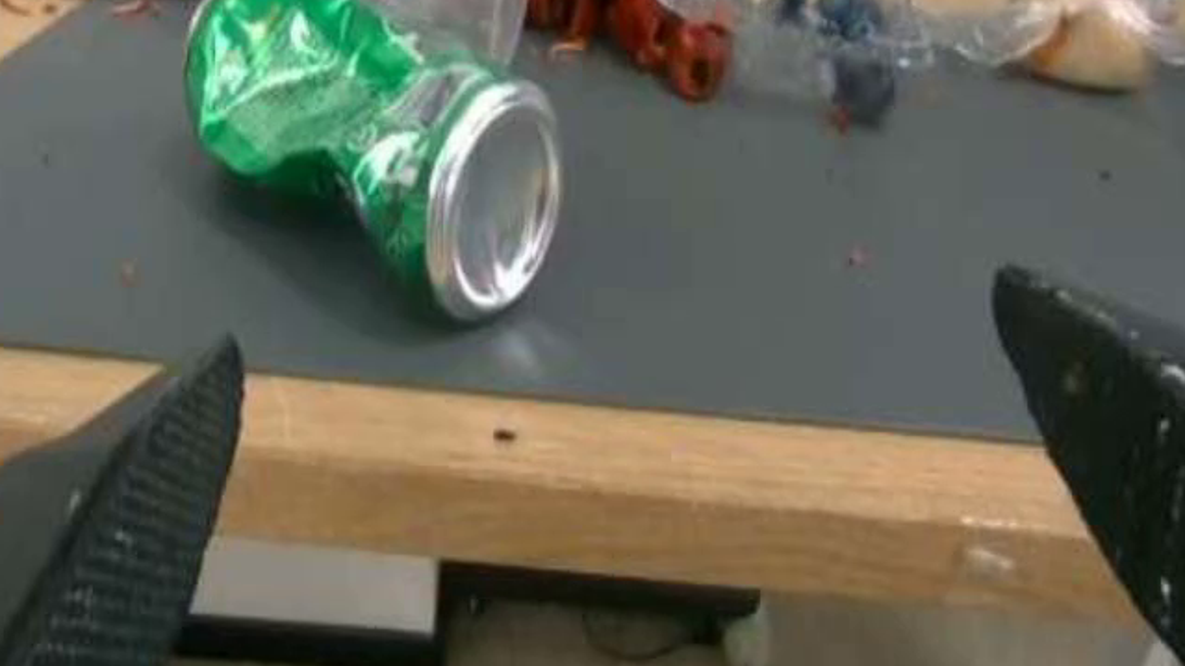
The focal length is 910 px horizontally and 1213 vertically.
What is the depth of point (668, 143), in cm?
39.2
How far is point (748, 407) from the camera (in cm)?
25.1
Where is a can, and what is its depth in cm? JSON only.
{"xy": [331, 115], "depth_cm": 29.0}
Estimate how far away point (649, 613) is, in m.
1.251
